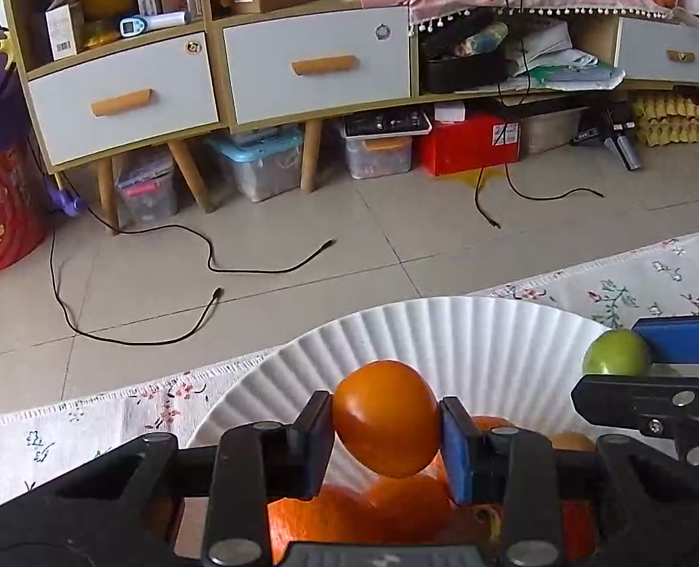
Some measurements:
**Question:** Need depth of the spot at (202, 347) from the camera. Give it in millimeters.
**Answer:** 737

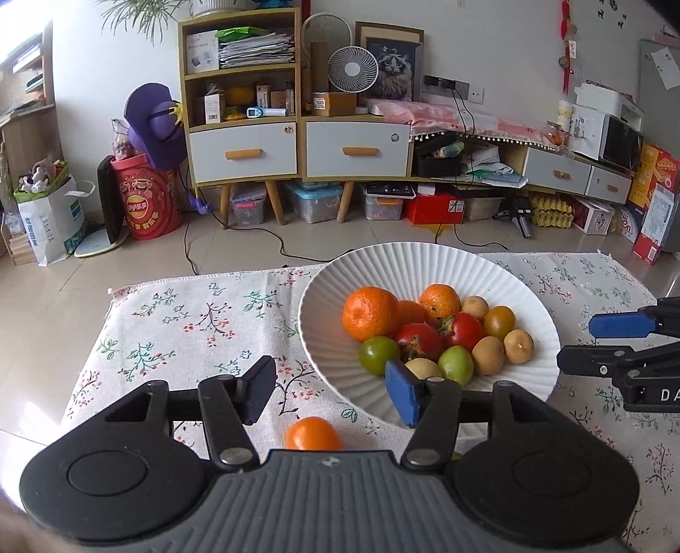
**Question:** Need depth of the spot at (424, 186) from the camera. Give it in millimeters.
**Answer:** 1109

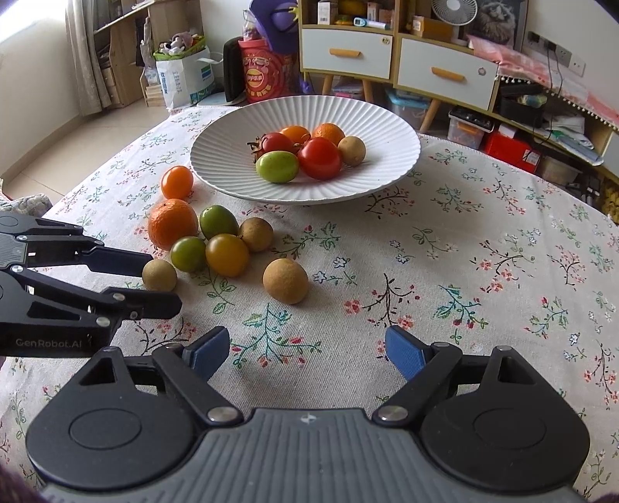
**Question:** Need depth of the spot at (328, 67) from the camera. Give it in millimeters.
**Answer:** 926

